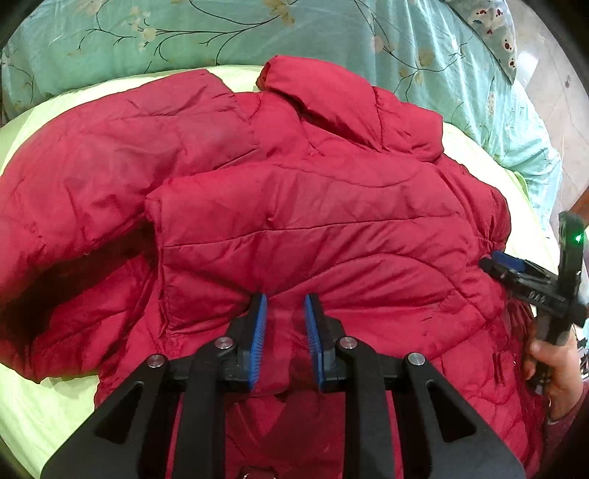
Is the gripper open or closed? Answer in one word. Open
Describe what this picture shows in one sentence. A puffy red garment is spread out on pale green fabric beside teal floral fabric, with black gripper jaws in front and a hand holding a black device at the right.
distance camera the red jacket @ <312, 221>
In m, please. Looking through the camera, the red jacket @ <312, 221> is about 0.108 m away.
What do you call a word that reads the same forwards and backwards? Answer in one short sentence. It is called a palindrome.
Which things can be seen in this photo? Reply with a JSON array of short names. ["red jacket", "teal floral fabric", "pale green fabric", "black gripper jaws with blue tips", "hand", "black handheld device"]
